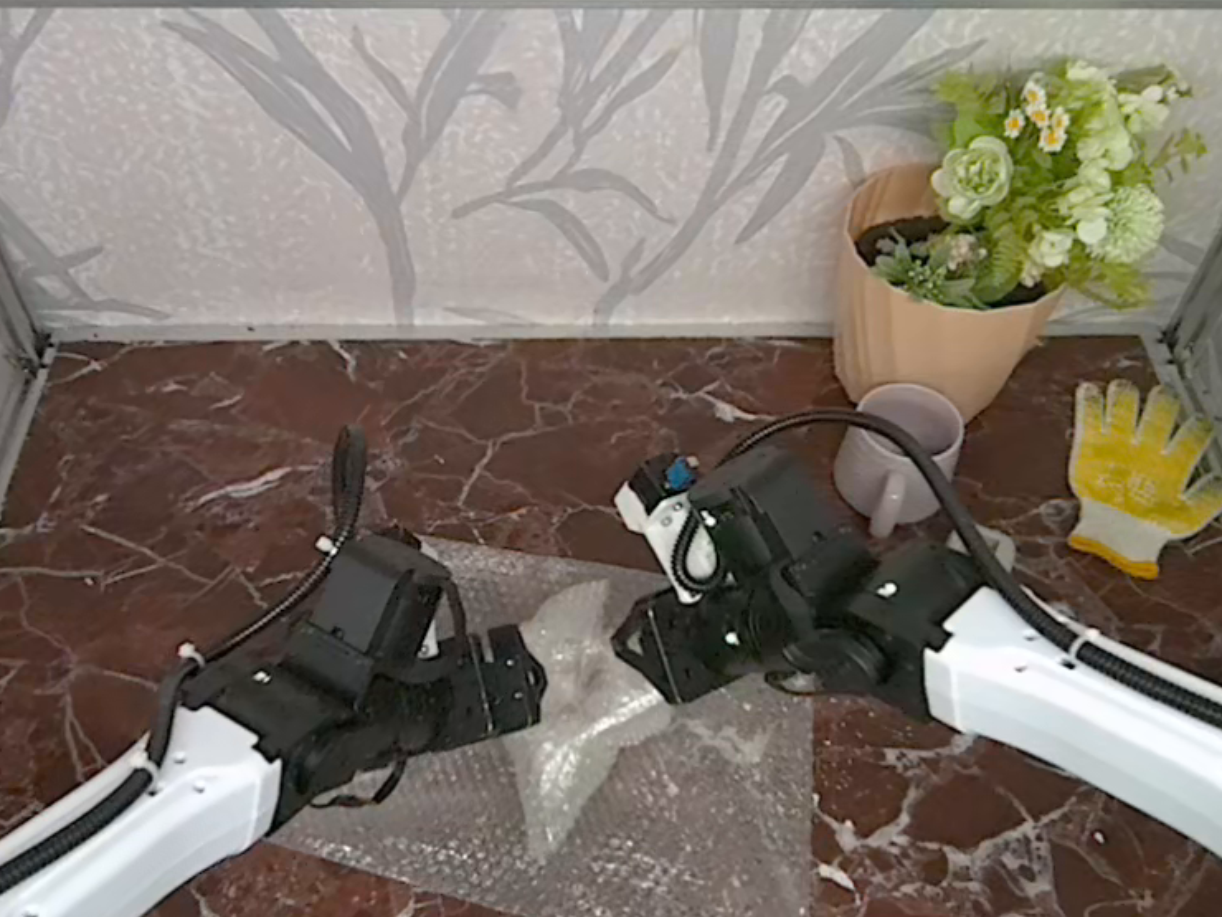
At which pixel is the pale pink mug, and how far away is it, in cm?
(877, 475), 103.4 cm
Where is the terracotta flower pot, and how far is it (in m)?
(887, 334), 1.051 m
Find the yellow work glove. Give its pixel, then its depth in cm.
(1130, 476), 111.3 cm
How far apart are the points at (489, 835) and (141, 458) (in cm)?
49.7
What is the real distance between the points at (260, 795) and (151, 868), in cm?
6.3
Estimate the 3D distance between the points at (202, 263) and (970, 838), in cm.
86.7
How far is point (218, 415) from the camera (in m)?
1.172
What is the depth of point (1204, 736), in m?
0.492
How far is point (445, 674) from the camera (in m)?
0.769
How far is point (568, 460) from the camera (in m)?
1.136
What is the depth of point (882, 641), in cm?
59.1
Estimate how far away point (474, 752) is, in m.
0.751
